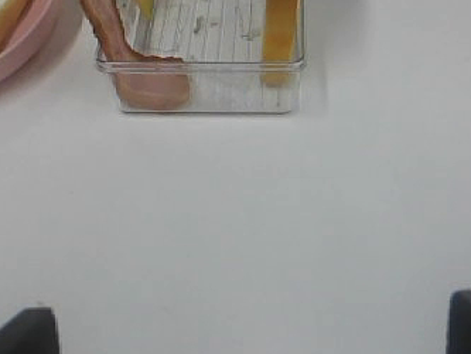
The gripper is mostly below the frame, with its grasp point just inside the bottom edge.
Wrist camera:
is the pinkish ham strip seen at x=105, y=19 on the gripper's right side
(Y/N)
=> N.
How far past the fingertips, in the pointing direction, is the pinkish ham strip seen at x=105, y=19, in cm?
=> 33.9
